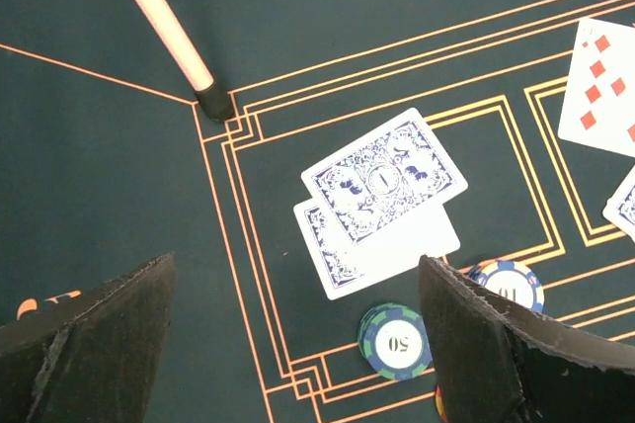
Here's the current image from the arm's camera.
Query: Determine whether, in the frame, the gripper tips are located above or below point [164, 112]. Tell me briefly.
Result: In the frame, the gripper tips are below point [164, 112].
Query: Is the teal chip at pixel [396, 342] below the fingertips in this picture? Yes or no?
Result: Yes.
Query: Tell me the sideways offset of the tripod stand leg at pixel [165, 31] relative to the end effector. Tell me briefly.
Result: Roughly 75 millimetres left.
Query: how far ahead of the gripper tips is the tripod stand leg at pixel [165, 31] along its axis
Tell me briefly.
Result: 139 millimetres or so.
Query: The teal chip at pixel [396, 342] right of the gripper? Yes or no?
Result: Yes.
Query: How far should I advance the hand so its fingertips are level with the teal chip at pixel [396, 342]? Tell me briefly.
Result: Still 18 millimetres.
